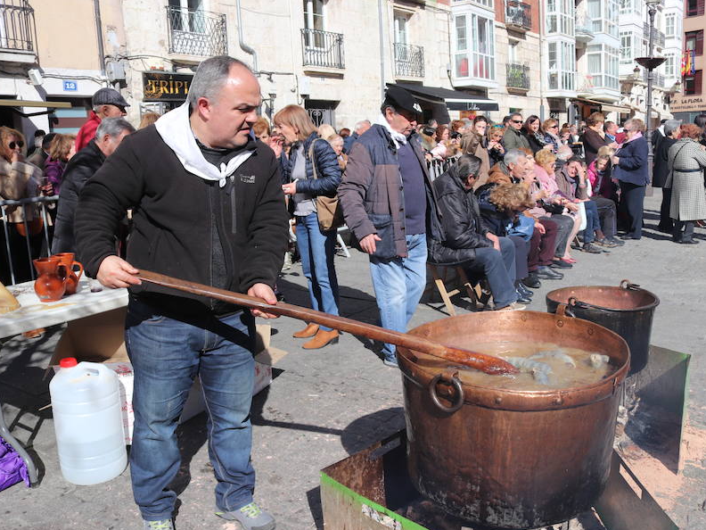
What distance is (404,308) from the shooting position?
16.4 feet

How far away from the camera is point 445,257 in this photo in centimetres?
610

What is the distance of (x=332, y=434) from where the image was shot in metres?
3.92

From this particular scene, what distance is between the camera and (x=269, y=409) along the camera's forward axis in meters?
4.30

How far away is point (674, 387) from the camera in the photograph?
3.64 m

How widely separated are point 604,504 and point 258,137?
501 centimetres

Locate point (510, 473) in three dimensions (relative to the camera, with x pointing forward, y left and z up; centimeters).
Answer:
(223, -53, -71)

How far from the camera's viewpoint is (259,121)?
23.3ft

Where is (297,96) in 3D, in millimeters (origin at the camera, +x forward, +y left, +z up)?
(19693, 1655, 5000)

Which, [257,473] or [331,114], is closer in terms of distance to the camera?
[257,473]

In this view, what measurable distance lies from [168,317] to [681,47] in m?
60.1

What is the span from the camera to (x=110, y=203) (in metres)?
2.59

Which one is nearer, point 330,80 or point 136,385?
point 136,385

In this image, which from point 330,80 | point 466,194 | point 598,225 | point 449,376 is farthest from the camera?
point 330,80

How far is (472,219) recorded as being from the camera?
20.1ft

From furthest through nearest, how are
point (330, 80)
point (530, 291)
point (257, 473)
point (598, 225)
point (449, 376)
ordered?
1. point (330, 80)
2. point (598, 225)
3. point (530, 291)
4. point (257, 473)
5. point (449, 376)

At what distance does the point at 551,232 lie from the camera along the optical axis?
785 cm

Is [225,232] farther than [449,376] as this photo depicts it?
Yes

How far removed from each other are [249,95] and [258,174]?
36cm

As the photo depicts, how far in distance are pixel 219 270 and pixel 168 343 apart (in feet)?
1.17

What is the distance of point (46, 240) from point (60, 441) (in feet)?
9.21

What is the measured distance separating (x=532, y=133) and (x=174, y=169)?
8429 mm

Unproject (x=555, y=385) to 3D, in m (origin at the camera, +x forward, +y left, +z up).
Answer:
(2.44, -0.75, -0.44)
